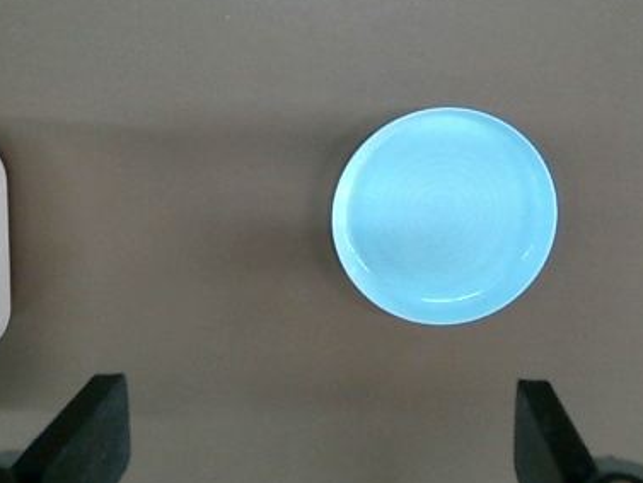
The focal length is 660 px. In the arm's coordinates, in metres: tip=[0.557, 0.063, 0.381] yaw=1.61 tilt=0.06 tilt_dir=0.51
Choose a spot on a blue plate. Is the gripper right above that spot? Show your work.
Blue plate: at (444, 203)
Spot straight below the gripper: (341, 149)
Error right in the image ~ 0.085 m
Error up in the image ~ -0.046 m
Image right, in the arm's axes = (cos(yaw), sin(yaw)) = (cos(1.61), sin(1.61)) = (-0.039, 0.999)
Image up, in the arm's axes = (-sin(yaw), cos(yaw)) = (-0.999, -0.039)
Move = error right * image right + error up * image up = 0.085 * (-0.039, 0.999) + (-0.046) * (-0.999, -0.039) = (0.043, 0.087) m
Goal = tip + move = (0.557, 0.063) + (0.043, 0.087) = (0.600, 0.150) m
Distance to move = sqrt(0.043**2 + 0.087**2) = 0.097 m
Lined up (within 0.02 m)? 0.097 >= 0.02, so no
